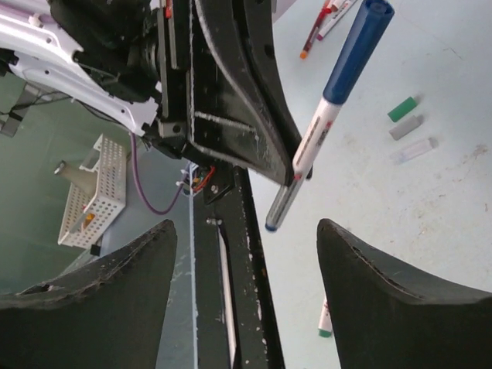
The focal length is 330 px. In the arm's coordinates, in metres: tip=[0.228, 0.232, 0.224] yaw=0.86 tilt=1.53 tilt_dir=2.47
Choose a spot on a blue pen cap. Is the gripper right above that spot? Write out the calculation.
Blue pen cap: pixel (375, 13)
Going straight down, the gripper lands at: (429, 315)
Gap right in the image ≈ 0.083 m, after correcting for the viewing angle (in raw pixels, the point is left of the landing spot)
Gap up in the image ≈ 0.046 m
Image right, in the arm's axes = (cos(yaw), sin(yaw)) = (cos(0.86), sin(0.86)) = (0.652, 0.758)
Image up, in the arm's axes = (-sin(yaw), cos(yaw)) = (-0.758, 0.652)
Move = gap right × image right + gap up × image up = 0.083 × (0.652, 0.758) + 0.046 × (-0.758, 0.652) = (0.019, 0.093) m
New position = tip + move = (0.228, 0.232) + (0.019, 0.093) = (0.247, 0.325) m
Length of the move = √(0.019² + 0.093²) = 0.095 m
Lined up (within 0.02 m)? 0.095 ≥ 0.02, so no
